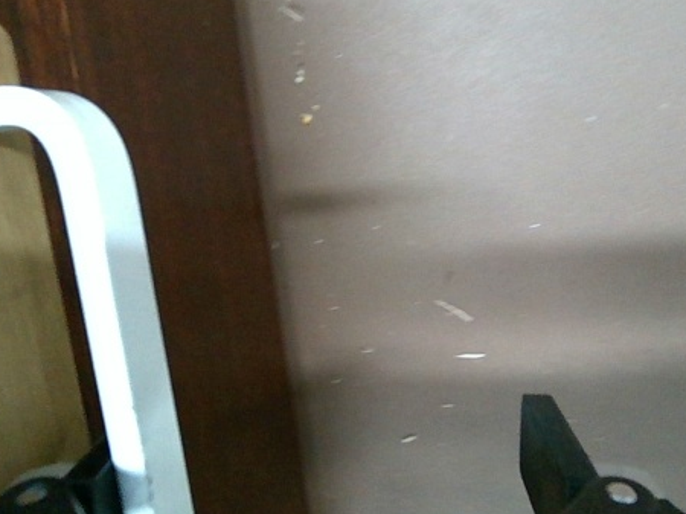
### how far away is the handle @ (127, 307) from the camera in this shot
0.123 m

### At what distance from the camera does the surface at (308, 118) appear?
0.257 m

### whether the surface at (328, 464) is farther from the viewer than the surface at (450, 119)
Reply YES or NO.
YES

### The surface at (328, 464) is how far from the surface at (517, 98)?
0.189 m

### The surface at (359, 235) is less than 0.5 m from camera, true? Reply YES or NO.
YES

